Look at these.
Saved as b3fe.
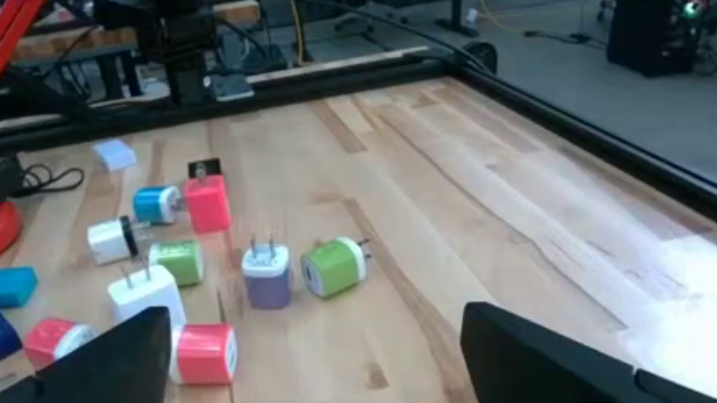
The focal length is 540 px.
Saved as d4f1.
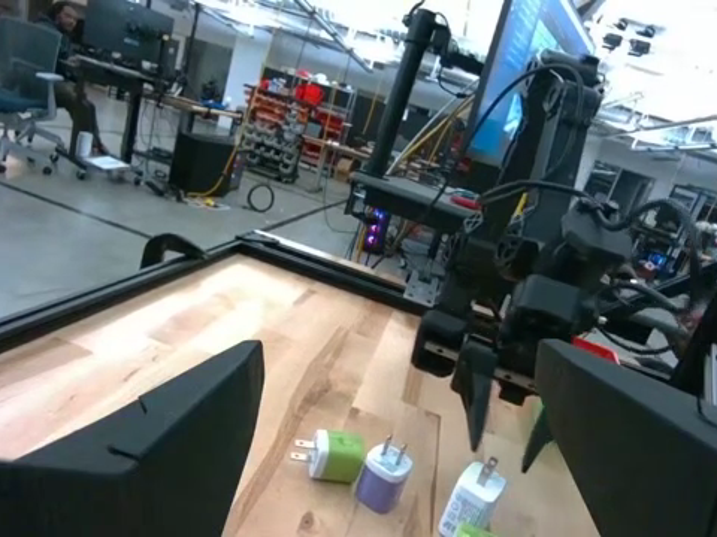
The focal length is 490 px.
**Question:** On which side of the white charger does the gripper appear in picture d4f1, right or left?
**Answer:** Left.

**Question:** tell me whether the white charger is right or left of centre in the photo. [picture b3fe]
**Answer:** Left.

